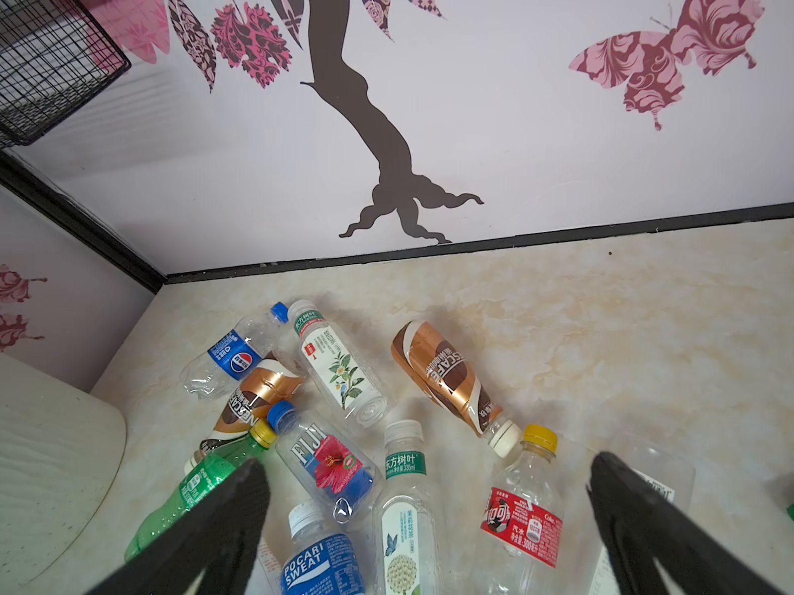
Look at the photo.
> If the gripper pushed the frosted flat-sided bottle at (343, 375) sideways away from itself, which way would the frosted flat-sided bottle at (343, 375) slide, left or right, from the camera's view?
Left
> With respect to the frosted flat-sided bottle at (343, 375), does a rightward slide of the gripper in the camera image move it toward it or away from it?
Away from it
